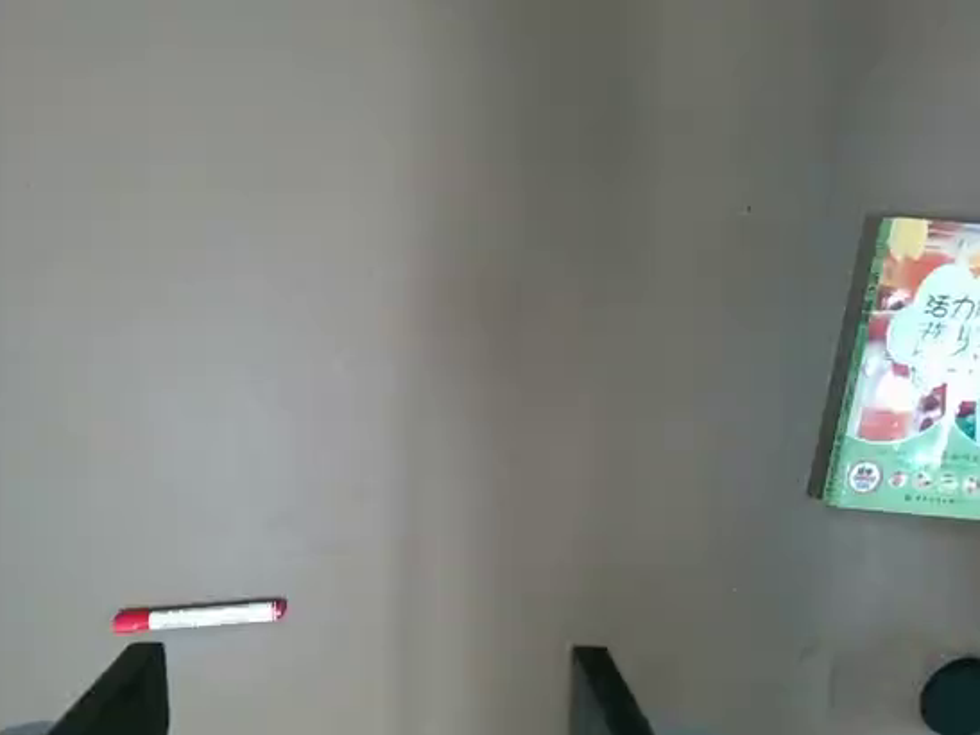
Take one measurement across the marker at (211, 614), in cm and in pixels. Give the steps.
Real size ≈ 15.0 cm
Edge pixels: (113, 621), (286, 609)
Apparent size = sqrt((286 - 113)^2 + (621 - 609)^2) = 173 px
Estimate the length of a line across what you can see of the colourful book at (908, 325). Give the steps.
Real size ≈ 24.2 cm
Edge pixels: (893, 510), (918, 217)
Apparent size = sqrt((918 - 893)^2 + (510 - 217)^2) = 294 px
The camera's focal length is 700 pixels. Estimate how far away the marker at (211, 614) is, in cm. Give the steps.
Distance from the camera = focal length * real size / apparent size = 700 * 15.0 / 173 = 60.7 cm
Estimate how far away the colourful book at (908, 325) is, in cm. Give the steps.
Distance from the camera = focal length * real size / apparent size = 700 * 24.2 / 294 = 57.6 cm
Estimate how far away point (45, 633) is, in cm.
59.9
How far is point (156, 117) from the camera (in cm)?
51.7
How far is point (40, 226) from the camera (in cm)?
52.9
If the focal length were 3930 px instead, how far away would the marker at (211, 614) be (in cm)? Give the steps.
Distance from the camera = focal length * real size / apparent size = 3930 * 15.0 / 173 = 340.8 cm
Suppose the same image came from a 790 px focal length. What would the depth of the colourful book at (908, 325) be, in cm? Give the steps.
Distance from the camera = focal length * real size / apparent size = 790 * 24.2 / 294 = 65.0 cm
